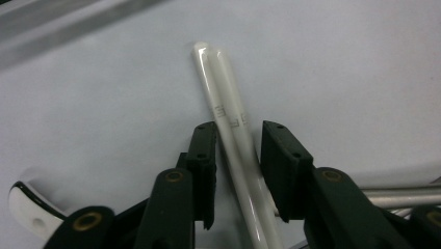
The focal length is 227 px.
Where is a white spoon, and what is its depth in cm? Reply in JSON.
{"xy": [24, 199], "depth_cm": 9.6}
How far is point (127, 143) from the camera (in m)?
0.104
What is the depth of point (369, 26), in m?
0.121
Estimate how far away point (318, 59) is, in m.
0.117
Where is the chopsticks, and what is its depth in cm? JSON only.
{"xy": [224, 88], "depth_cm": 10.9}
